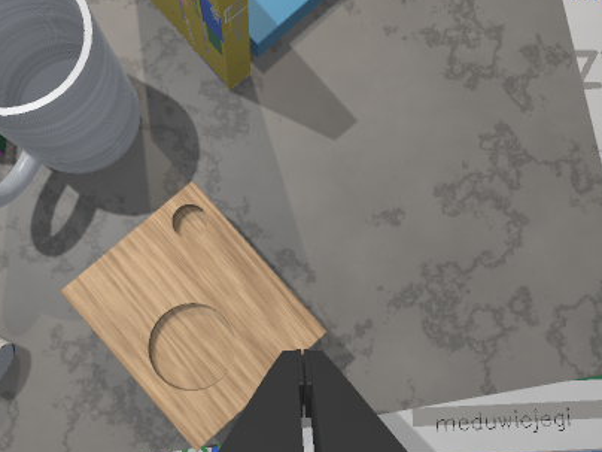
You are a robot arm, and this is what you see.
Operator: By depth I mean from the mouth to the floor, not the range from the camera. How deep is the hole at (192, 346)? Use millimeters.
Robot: 5
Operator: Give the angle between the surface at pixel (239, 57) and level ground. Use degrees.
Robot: 90
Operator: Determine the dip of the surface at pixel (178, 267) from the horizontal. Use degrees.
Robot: 0
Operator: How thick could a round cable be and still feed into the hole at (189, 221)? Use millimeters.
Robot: 16
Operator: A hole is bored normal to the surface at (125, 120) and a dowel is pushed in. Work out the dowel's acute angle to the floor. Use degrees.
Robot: 0
